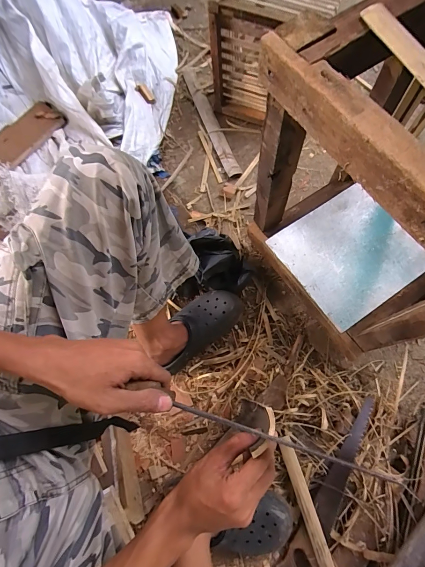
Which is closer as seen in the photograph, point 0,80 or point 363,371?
point 363,371

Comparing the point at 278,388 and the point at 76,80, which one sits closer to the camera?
the point at 278,388

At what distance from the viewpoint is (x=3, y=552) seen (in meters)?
0.317

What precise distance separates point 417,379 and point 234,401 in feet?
1.513

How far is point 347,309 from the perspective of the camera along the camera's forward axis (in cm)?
67.7

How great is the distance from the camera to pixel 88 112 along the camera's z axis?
101.8 centimetres

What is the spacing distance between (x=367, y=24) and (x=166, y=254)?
417 mm

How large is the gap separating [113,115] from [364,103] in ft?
2.940

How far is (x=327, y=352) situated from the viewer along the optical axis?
756mm

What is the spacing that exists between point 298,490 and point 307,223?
61.8 cm

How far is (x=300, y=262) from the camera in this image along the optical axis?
2.407 feet

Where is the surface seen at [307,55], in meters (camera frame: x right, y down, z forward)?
(0.114, -0.261, 0.359)

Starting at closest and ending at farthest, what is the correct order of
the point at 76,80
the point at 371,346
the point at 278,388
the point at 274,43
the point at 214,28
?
1. the point at 274,43
2. the point at 371,346
3. the point at 278,388
4. the point at 214,28
5. the point at 76,80

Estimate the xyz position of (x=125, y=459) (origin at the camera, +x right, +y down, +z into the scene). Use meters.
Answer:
(-0.166, 0.352, 0.614)

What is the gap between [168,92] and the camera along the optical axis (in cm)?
110.5

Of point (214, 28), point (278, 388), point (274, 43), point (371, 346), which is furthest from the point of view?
point (214, 28)

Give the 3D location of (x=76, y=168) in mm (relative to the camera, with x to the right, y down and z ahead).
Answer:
(-152, -131, 384)

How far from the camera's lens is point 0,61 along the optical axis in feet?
3.633

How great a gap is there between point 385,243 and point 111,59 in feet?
3.536

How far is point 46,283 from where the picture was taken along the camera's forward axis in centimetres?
38.6

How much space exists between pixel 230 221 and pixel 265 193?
0.280 meters

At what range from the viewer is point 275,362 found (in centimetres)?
77.3

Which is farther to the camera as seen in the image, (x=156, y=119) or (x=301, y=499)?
(x=156, y=119)
